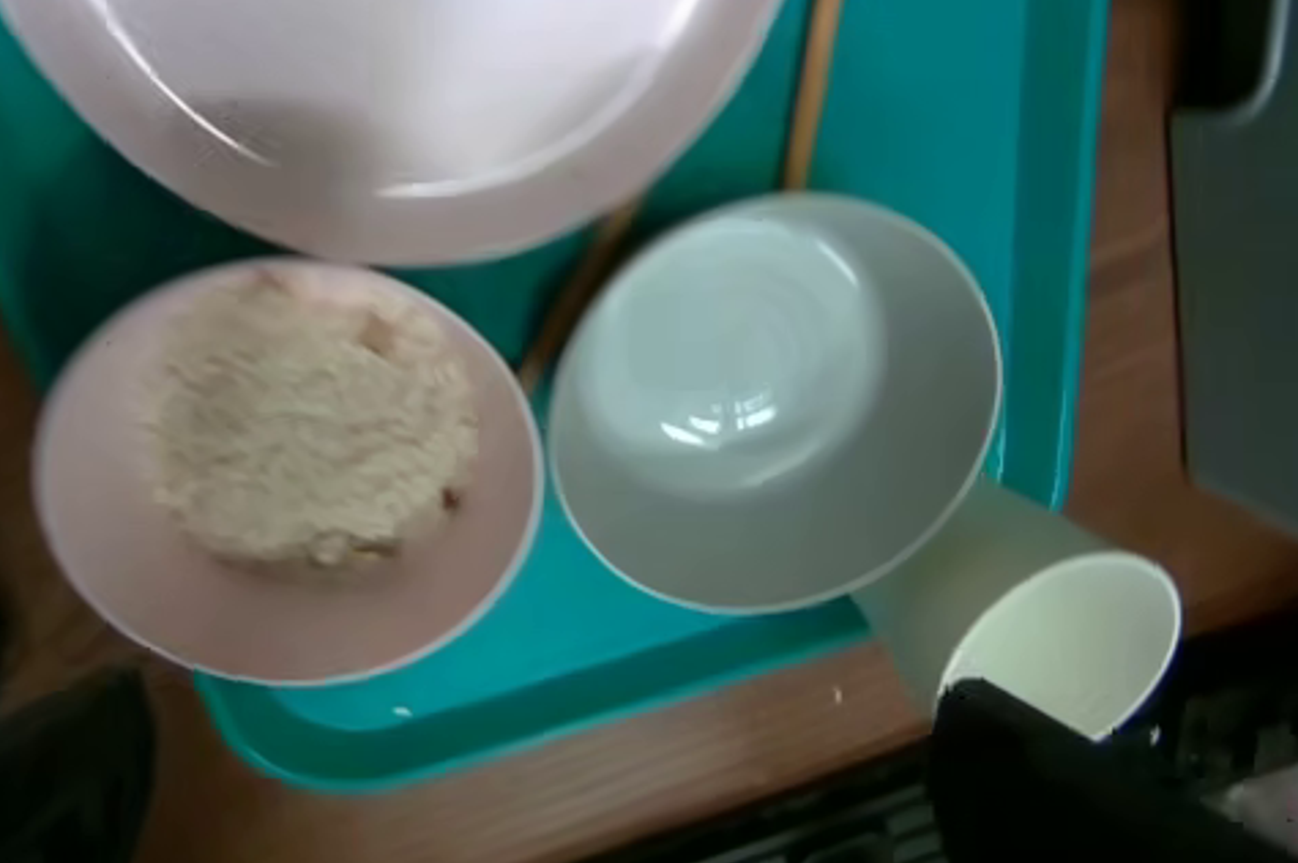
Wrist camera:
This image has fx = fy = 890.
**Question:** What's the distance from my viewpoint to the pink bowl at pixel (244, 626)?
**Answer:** 0.251 m

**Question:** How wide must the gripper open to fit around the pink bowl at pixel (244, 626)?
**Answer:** 0.120 m

